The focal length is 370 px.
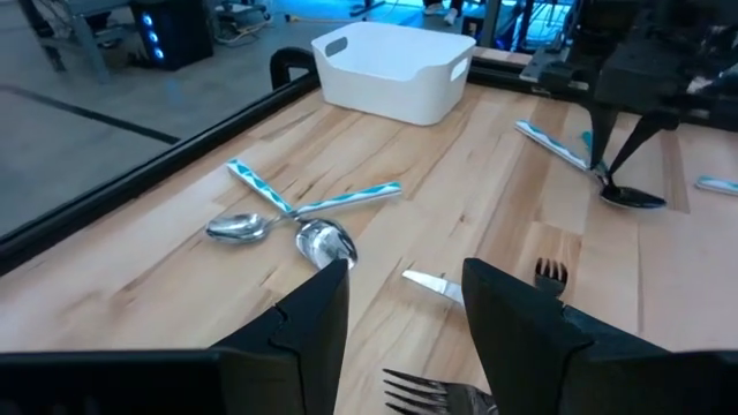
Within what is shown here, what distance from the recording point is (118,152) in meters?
2.010

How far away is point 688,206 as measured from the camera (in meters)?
0.358

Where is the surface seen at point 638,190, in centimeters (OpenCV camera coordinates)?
(26.2, -2.0, 36.6)

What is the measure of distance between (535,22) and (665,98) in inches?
110.82

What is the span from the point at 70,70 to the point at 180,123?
5.014 feet

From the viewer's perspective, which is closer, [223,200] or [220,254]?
[220,254]

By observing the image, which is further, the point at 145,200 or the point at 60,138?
the point at 60,138

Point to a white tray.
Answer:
[392,72]

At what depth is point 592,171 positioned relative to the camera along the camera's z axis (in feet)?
1.315

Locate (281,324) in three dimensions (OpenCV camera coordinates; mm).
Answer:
(-16, 20, 67)

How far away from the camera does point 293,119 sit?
0.503 meters

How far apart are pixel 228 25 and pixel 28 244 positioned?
12.836 ft

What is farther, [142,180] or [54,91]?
[54,91]

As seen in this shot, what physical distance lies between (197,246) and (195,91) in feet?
8.872

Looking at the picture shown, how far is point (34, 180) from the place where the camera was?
1832 mm

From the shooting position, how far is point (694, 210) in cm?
35.3

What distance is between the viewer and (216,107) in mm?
2427

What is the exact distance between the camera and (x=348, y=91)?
0.503 metres
